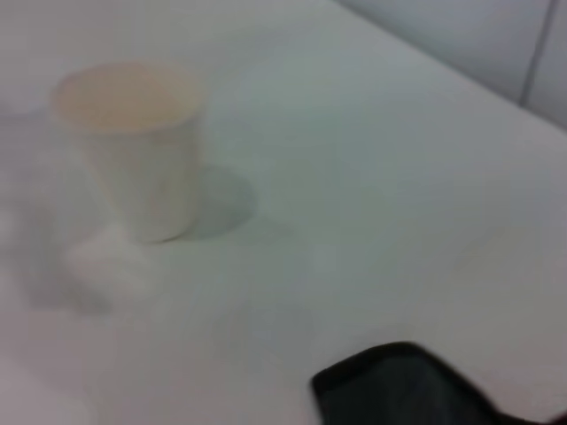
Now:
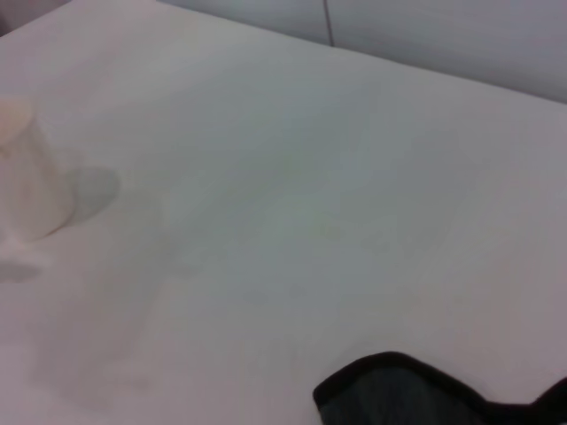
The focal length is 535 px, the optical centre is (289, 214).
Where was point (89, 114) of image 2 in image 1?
[223, 99]
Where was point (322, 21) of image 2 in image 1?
[520, 75]
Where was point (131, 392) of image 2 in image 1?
out of view
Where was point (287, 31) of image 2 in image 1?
[466, 71]
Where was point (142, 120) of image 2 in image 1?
[285, 128]
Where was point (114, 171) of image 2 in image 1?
[247, 183]
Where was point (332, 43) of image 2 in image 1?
[522, 103]
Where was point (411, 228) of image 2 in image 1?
out of view
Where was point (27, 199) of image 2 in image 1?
[157, 200]
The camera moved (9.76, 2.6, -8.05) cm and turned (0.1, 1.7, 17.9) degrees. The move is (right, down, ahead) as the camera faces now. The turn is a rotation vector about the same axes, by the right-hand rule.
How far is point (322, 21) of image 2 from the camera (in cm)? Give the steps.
Same point in image 1: (520, 75)
Lens distortion: small
Without the rotation = (520, 75) rotated by (-0.1, -1.7, -17.9) degrees = (449, 16)
Disparity in x = 449 − 322 = 127 px
Pixels from centre = 449 − 289 = 160 px
Depth = (focal length × move right − pixels from centre × move ahead) / disparity = (535 × 9.76 − 160 × (-8.05)) / 127 = (5221.6 − (-1288)) / 127 = 6509.6 / 127 = 51.3 cm
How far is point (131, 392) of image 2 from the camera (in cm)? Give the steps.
Same point in image 1: out of view, so can't triangulate
Depth by eye ≈ 28.4 cm
